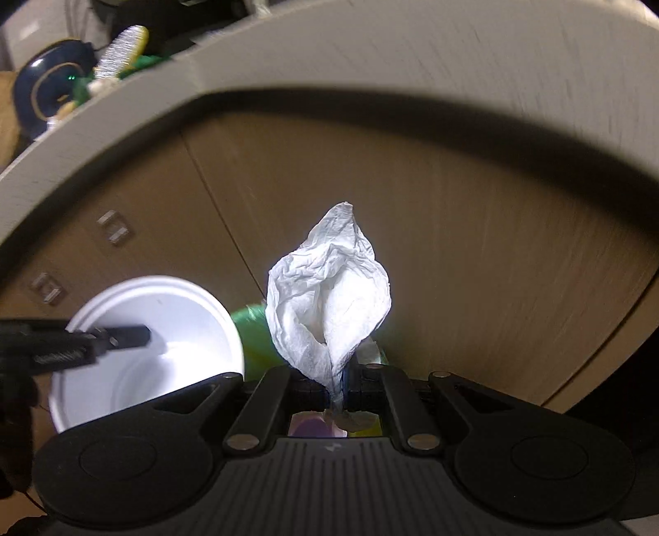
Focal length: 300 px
Camera distance of the crumpled tissue in cm? About 9.4 cm
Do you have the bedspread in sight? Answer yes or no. No
